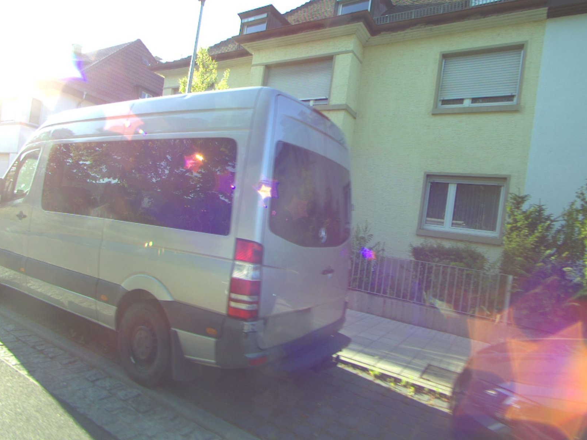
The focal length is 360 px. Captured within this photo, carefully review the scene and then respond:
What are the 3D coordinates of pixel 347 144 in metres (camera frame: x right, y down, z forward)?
(0.59, -0.80, 3.97)

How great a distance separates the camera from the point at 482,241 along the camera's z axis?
8.47m

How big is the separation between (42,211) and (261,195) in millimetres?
3354

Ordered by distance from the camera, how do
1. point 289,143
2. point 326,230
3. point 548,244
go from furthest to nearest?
point 548,244 > point 326,230 > point 289,143

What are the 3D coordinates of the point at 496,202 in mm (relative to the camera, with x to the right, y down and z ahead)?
(4994, -422, 8827)

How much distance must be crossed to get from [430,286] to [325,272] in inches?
176

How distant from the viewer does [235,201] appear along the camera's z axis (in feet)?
9.04

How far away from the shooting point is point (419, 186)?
30.9ft

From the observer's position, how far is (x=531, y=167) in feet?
26.7

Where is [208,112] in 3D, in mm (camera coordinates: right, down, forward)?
(-721, -876, 3107)

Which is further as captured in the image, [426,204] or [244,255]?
[426,204]

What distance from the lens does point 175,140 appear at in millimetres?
3266

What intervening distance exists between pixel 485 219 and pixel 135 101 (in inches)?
329

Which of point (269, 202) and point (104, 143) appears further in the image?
point (104, 143)

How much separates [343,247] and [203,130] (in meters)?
1.78

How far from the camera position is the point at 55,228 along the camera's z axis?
3976 mm

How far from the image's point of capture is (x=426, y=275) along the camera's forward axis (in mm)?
6704

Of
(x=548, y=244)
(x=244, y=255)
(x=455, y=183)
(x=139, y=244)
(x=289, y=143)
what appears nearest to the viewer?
(x=244, y=255)

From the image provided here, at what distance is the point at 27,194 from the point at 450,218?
861cm

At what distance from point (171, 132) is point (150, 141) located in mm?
290

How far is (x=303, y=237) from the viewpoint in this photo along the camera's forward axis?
304 cm

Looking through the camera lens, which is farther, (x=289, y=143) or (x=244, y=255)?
(x=289, y=143)

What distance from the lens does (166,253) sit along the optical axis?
3.10 m
